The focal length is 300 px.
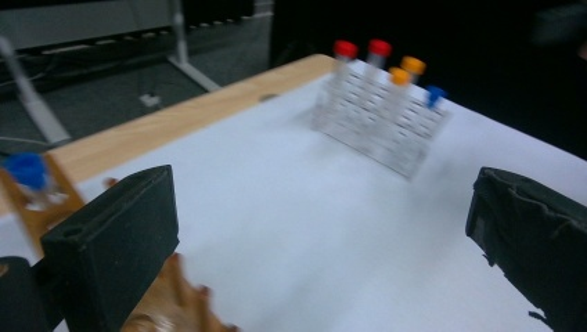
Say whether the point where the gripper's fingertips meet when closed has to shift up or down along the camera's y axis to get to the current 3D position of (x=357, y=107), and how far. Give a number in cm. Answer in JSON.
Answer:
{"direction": "up", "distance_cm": 8.3}

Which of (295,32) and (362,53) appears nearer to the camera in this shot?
(362,53)

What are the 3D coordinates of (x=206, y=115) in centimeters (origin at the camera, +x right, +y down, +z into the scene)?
(-13.5, -7.9, 46.7)

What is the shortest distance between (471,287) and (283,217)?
195mm

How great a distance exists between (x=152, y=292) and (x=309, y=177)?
23.2 centimetres

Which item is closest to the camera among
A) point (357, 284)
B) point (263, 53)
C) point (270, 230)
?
point (357, 284)

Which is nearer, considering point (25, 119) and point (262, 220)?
point (262, 220)

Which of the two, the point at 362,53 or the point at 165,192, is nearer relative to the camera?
the point at 165,192

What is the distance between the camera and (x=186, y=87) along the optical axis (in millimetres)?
1635

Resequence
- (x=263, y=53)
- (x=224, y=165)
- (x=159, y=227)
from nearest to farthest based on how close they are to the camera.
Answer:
(x=159, y=227), (x=224, y=165), (x=263, y=53)

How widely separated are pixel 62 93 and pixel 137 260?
1.819 metres

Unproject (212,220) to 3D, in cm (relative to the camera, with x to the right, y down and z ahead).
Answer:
(-8.2, 5.5, 30.4)

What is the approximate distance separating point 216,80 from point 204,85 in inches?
4.73

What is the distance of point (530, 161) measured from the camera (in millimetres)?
456

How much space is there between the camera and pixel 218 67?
1857mm

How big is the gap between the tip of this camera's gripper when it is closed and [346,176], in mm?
271

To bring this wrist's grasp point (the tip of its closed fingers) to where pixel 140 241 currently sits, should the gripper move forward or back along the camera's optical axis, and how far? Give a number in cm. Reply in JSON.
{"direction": "back", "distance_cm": 4.1}

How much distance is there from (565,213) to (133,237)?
93 millimetres

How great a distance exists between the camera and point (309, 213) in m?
0.327

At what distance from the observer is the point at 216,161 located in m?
0.368

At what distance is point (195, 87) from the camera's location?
1639 millimetres

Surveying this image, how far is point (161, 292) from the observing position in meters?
0.167

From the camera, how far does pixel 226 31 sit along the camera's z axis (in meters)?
2.320

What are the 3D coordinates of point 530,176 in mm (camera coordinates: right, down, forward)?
(340, 14, 427)

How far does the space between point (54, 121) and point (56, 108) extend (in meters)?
0.158

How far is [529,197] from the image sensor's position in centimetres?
6.8

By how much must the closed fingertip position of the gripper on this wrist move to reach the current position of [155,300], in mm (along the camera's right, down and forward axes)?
(-84, 65, 48)
